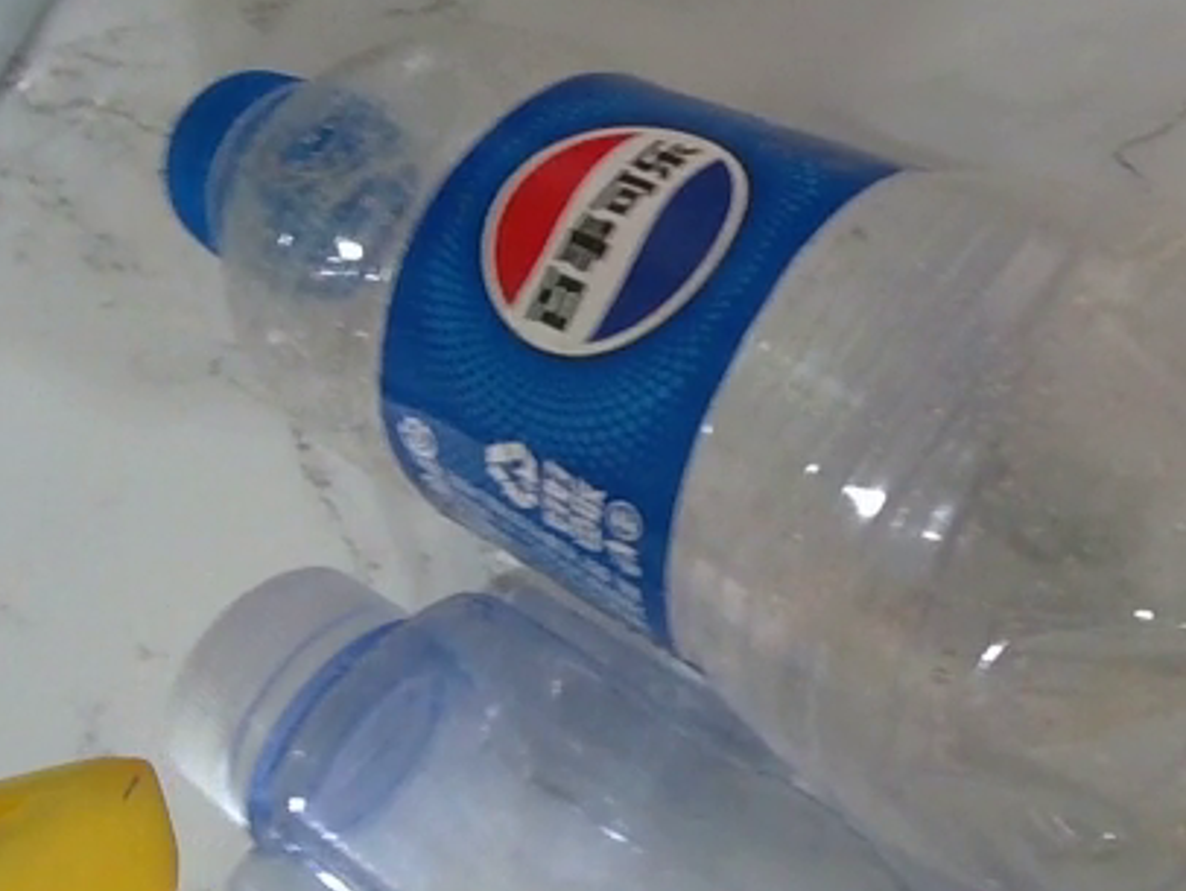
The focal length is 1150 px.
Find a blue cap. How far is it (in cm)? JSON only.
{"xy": [214, 112], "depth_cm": 16.1}
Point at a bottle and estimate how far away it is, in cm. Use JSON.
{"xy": [968, 463], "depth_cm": 8.6}
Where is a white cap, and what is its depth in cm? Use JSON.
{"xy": [293, 623], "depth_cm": 14.1}
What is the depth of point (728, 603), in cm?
9.8
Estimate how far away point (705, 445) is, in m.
0.096
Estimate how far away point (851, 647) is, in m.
0.089
